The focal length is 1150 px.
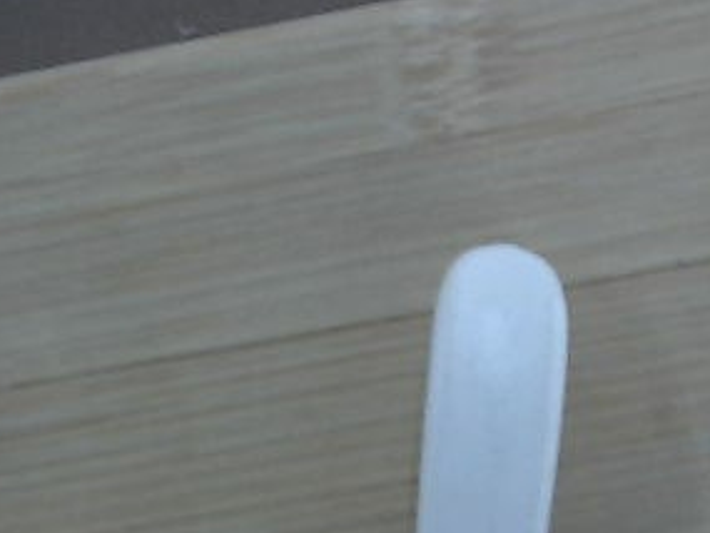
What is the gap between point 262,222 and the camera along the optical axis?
0.510 feet

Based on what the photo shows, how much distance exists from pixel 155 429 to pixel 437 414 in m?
0.039

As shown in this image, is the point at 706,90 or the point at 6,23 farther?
the point at 6,23

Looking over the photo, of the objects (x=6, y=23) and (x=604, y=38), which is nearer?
(x=604, y=38)

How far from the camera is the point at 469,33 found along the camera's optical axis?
15.0 cm

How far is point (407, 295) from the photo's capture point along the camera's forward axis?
156 mm

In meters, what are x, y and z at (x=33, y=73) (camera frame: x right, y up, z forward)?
(-0.043, 0.026, 0.155)

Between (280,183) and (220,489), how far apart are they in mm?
43

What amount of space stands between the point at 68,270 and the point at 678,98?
3.35 inches

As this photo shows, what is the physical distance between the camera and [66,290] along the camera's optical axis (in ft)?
0.520

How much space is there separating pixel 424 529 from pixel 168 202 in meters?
0.055

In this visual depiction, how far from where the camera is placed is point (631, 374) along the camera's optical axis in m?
0.155

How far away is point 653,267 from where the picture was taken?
0.502 feet

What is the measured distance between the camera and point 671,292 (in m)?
0.153

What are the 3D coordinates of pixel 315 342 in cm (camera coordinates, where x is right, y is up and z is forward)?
(-0.5, -1.0, 15.7)

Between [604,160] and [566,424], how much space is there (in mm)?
36

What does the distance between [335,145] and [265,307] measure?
0.078ft

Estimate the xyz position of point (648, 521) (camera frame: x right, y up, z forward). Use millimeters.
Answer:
(40, -35, 158)

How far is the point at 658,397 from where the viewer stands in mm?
156

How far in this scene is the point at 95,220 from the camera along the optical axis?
0.515ft
